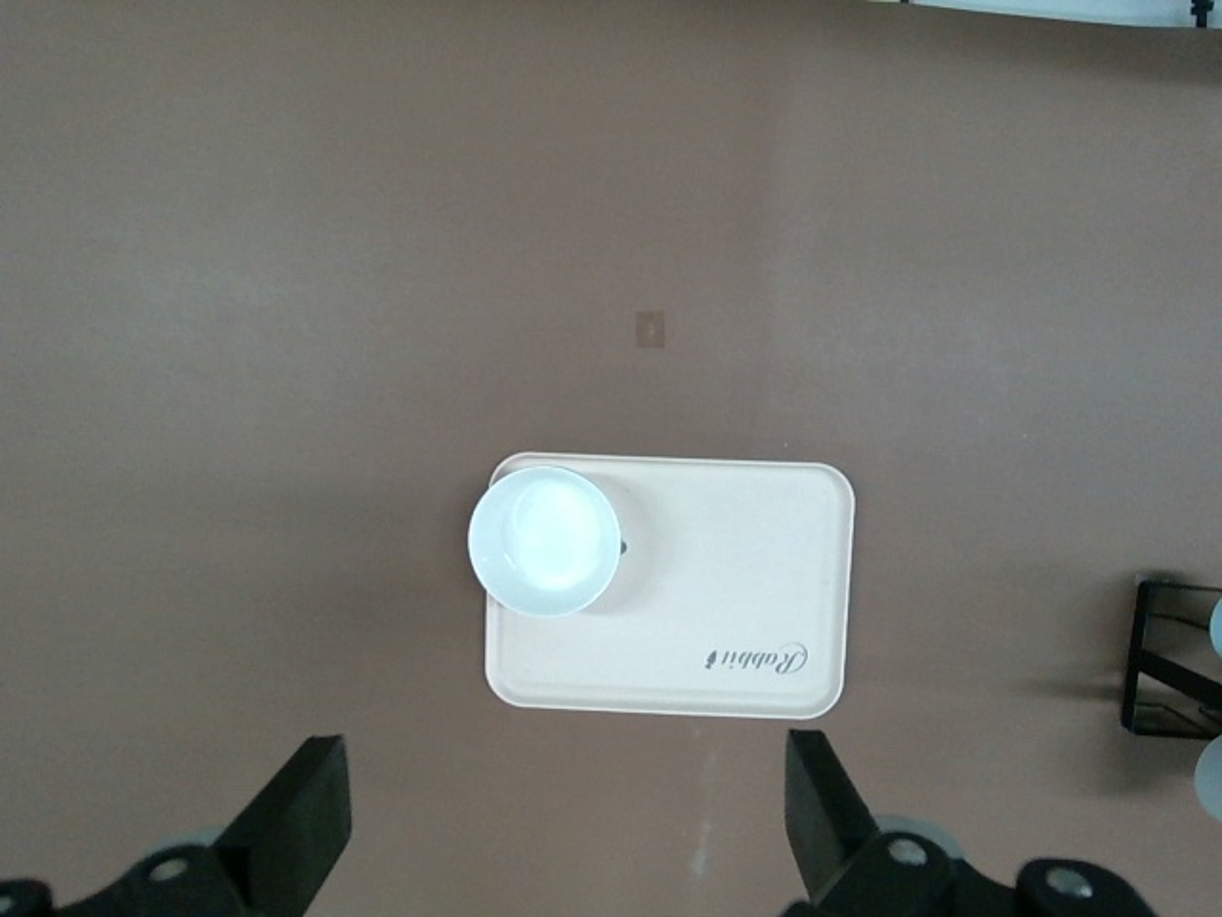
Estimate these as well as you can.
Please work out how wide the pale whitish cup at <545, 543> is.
4.7 in
